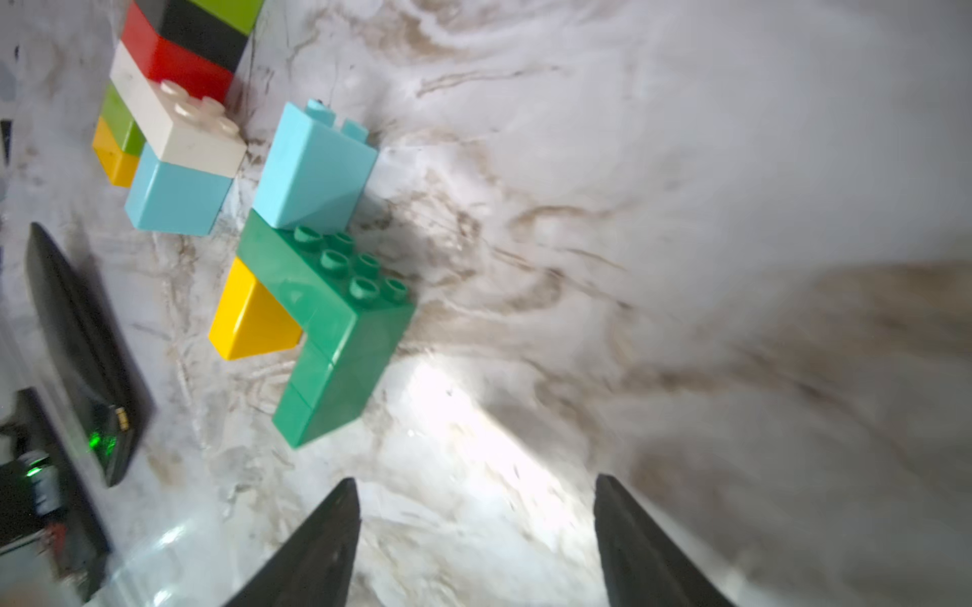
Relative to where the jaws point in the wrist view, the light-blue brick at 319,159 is 3 inches up.
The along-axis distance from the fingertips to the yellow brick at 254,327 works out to 2 inches.
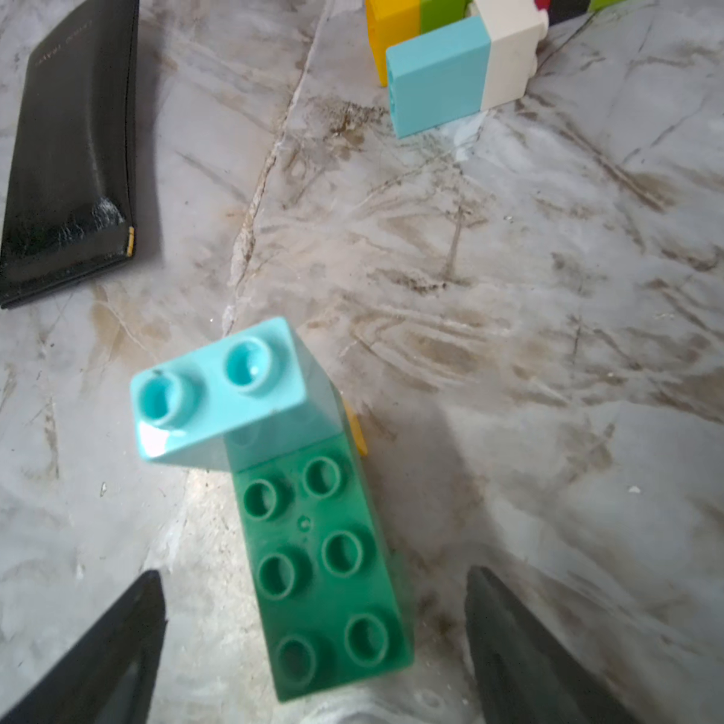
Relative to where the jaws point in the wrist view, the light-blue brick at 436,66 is 4 inches up.
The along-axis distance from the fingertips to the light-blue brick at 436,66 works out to 5 inches.
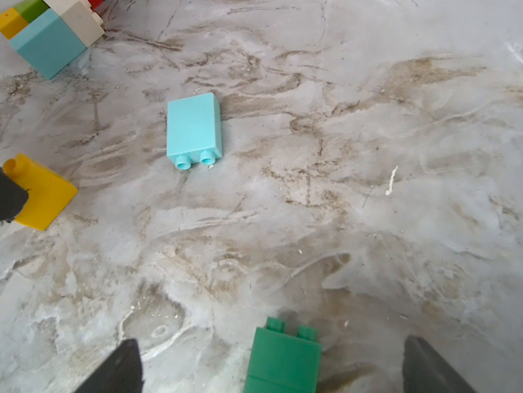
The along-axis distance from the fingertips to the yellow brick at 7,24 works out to 8 inches.
